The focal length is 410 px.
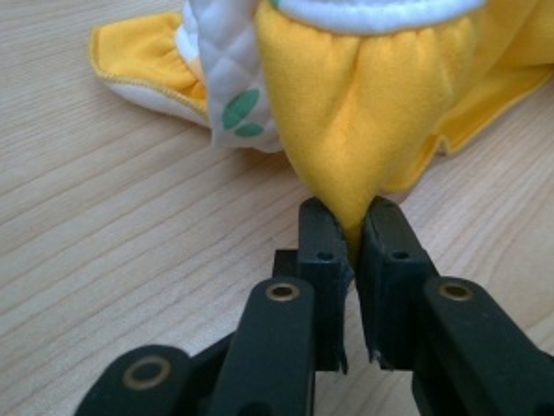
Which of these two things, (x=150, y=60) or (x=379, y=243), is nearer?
(x=379, y=243)

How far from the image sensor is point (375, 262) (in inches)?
3.13

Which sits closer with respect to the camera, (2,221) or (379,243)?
(379,243)

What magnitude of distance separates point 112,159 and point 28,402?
0.254ft

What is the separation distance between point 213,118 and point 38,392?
0.280 ft

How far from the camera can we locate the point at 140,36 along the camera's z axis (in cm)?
16.4

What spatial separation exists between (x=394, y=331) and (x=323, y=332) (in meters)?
0.014

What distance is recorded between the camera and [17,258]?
0.420 ft

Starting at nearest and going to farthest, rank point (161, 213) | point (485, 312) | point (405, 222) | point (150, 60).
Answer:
point (485, 312), point (405, 222), point (161, 213), point (150, 60)

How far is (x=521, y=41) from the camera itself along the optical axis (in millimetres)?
143

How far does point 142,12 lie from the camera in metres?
0.187

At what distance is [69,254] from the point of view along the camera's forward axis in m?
0.129

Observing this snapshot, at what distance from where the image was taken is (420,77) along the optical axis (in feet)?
0.245

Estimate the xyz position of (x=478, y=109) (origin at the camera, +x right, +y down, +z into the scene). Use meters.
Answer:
(0.079, -0.039, 0.153)

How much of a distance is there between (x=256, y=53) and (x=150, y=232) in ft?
0.230

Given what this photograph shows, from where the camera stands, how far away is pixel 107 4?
0.189 meters

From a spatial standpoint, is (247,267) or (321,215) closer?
(321,215)

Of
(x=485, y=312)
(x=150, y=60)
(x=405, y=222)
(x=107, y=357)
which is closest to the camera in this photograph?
(x=485, y=312)

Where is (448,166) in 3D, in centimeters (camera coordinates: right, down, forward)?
(6.5, -1.5, 14.8)

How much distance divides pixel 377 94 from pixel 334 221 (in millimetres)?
30

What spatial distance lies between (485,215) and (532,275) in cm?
2.5

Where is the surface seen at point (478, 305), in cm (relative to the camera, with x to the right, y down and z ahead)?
(3.3, 1.6, 6.4)

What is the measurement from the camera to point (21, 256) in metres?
0.128
